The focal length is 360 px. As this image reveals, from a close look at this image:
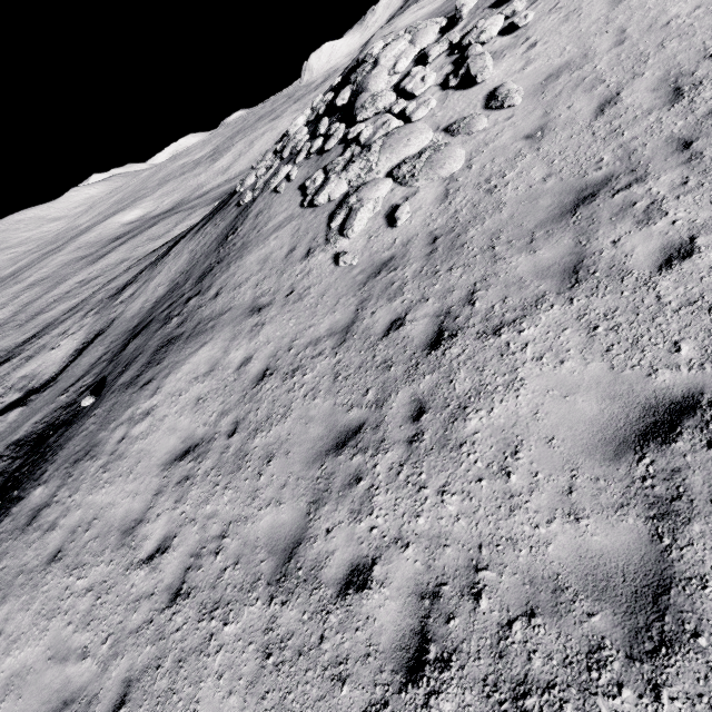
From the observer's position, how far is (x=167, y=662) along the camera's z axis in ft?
16.6

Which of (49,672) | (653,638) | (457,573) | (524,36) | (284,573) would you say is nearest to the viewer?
(653,638)

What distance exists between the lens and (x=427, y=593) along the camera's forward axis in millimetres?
3982

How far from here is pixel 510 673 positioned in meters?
3.28

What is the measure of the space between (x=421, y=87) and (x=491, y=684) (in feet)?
44.3

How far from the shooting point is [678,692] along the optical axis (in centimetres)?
276

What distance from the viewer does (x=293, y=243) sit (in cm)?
1138

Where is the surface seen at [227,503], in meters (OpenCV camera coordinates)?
(-2.29, 2.62, 6.33)

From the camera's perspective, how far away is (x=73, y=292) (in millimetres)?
72938

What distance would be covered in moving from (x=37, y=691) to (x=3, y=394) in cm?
2475

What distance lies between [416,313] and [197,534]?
557 centimetres

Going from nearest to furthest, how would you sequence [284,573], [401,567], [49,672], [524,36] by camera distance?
[401,567], [284,573], [49,672], [524,36]

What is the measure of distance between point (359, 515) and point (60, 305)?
8712 centimetres

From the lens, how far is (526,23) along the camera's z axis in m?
9.83

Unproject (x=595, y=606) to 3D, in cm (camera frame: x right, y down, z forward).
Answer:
(220, 230, 326)

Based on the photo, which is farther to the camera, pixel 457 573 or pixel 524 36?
pixel 524 36

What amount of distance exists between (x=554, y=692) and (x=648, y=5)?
12229 mm

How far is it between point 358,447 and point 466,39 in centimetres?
1242

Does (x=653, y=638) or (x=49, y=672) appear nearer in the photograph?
(x=653, y=638)

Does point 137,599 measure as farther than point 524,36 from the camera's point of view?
No

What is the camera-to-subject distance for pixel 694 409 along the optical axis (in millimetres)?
3701

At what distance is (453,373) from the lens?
544 centimetres

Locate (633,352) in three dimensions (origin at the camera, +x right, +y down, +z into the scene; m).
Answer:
(3.35, -0.05, 4.30)
